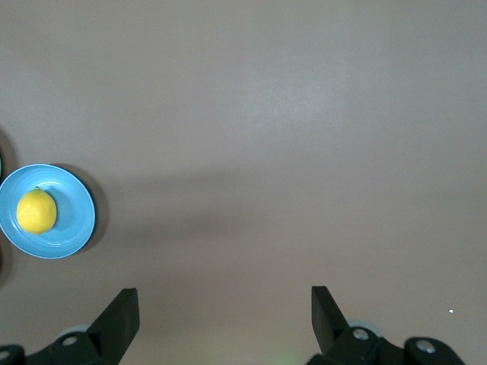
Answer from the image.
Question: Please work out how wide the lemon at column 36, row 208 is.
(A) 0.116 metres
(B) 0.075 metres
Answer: B

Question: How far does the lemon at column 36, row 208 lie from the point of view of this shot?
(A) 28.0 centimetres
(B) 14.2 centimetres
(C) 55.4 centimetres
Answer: C

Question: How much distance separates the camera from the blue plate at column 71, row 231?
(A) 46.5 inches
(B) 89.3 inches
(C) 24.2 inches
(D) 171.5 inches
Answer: C

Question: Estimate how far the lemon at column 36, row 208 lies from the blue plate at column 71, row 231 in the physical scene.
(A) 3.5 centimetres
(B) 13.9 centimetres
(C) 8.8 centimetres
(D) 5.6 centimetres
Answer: C

